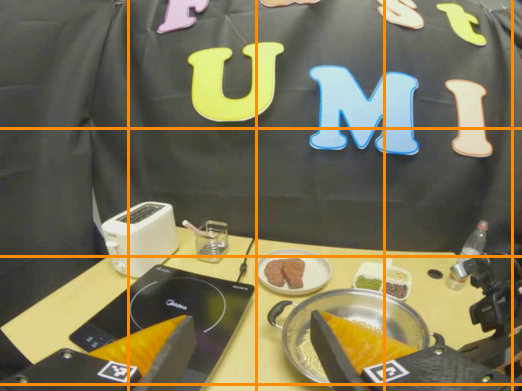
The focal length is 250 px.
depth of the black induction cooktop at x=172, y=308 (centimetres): 45.9
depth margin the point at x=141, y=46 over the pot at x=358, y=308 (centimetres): 31.8
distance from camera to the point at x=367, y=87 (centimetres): 70.1
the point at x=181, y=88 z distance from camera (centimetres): 83.1
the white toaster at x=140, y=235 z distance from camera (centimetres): 61.2
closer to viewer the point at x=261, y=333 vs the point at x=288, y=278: point at x=261, y=333
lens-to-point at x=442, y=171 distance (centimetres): 72.5
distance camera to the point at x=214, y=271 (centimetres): 70.1
